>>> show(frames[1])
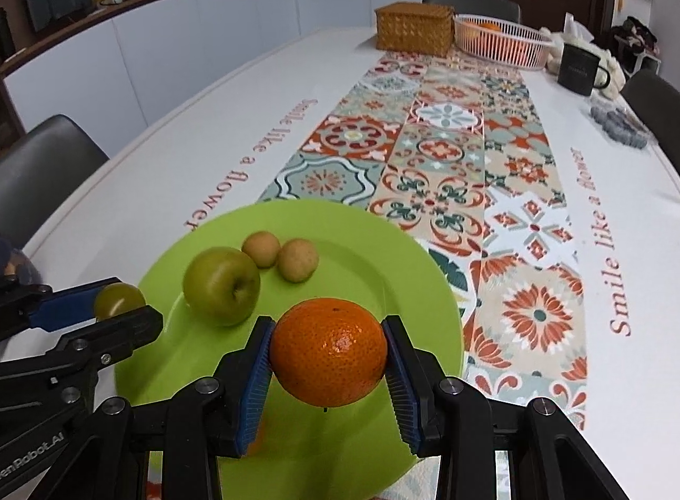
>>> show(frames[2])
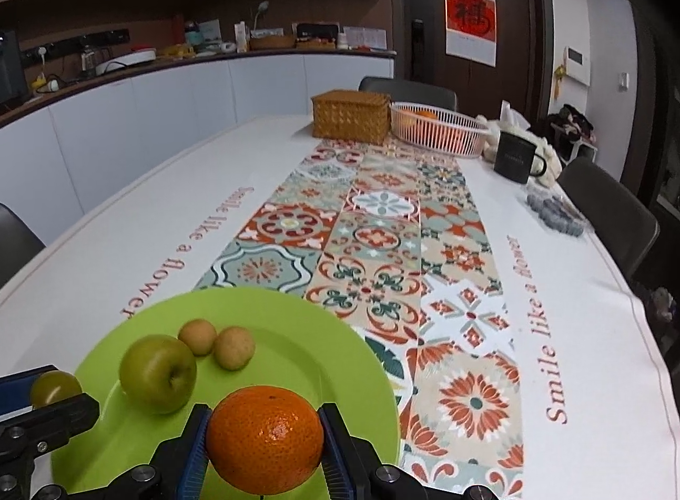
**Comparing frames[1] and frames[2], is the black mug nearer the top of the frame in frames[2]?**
No

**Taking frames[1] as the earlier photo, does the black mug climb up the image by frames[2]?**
No

